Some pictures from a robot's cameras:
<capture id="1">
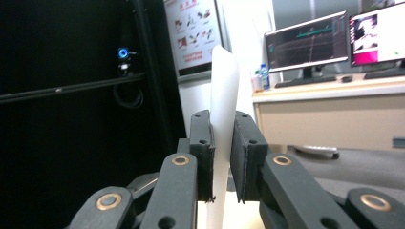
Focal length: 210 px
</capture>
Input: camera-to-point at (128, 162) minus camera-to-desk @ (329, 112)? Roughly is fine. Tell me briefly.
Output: Roughly 0.3 metres.
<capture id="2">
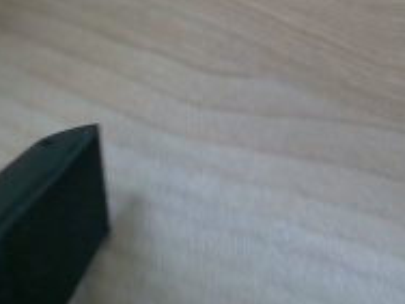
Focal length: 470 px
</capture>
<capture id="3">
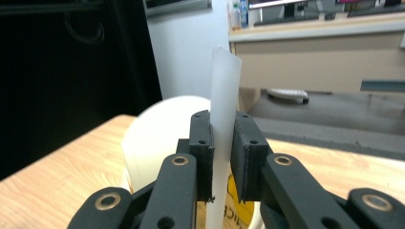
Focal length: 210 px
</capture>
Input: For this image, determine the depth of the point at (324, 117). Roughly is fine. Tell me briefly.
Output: Maybe 1.6 metres.
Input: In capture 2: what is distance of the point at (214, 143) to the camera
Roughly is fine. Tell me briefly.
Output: Looks like 0.1 metres.
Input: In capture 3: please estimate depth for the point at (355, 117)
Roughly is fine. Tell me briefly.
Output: 1.5 metres, roughly.
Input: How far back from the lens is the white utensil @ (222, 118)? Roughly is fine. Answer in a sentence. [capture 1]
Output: It's about 0.1 metres away.
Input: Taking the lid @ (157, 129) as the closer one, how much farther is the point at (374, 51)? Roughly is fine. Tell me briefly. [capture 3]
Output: About 0.9 metres further away.
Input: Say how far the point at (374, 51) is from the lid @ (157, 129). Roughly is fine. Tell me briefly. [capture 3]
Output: Around 1.3 metres.
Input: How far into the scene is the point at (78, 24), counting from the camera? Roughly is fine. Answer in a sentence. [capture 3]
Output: It's 1.3 metres away.
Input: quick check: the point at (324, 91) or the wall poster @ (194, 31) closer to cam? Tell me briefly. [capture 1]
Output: The point at (324, 91), I think.
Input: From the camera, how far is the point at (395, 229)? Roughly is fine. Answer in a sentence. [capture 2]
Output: The depth is 0.1 metres.
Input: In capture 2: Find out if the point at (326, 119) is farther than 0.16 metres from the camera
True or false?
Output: False
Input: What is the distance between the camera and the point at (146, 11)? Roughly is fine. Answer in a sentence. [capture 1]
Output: The point at (146, 11) sits about 1.7 metres away.
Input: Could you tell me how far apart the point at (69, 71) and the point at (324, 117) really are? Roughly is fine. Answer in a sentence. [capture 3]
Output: They're about 1.8 metres apart.
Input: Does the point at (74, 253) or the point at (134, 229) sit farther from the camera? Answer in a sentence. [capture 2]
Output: It's the point at (134, 229).
